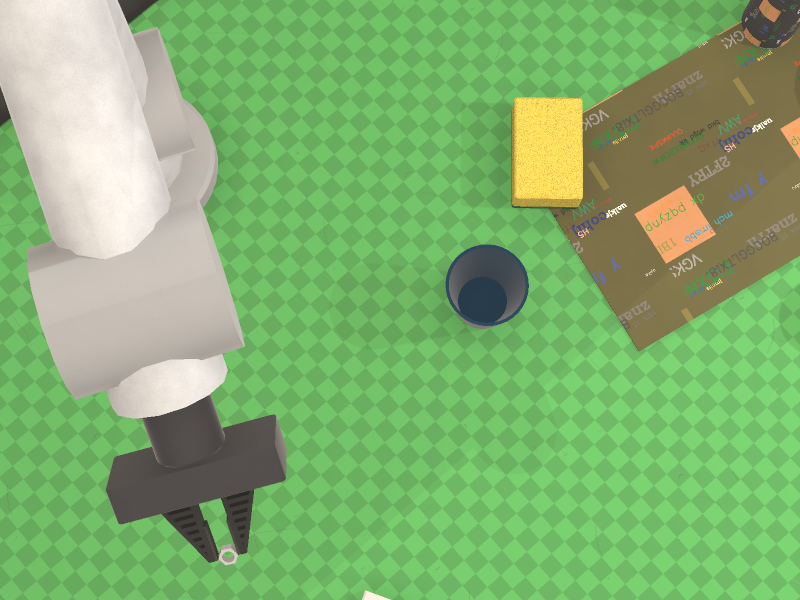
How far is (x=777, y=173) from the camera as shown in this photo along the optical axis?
4.779 feet

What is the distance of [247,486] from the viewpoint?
3.447 ft

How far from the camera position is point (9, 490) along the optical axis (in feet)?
4.59

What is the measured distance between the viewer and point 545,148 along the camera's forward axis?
4.658ft

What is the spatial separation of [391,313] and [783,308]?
37.0cm

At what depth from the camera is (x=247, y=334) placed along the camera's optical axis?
1.43 m

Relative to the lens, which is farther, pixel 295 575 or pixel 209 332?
pixel 295 575

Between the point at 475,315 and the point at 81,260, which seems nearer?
the point at 81,260

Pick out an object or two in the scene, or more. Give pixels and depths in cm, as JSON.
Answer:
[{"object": "cup", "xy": [487, 286], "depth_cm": 143.3}]

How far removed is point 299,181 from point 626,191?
313mm

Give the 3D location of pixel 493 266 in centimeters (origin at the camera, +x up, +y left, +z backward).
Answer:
(3.1, -8.7, -140.4)

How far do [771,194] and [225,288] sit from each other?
2.120 feet

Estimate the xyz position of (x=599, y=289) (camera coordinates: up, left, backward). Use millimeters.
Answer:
(10, -189, -1437)

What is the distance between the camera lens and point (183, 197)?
1417mm

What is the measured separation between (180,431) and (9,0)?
0.30m

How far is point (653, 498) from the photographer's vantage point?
1.40 meters

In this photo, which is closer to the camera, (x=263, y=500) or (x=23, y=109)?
(x=23, y=109)

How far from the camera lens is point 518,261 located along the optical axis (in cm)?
136.1
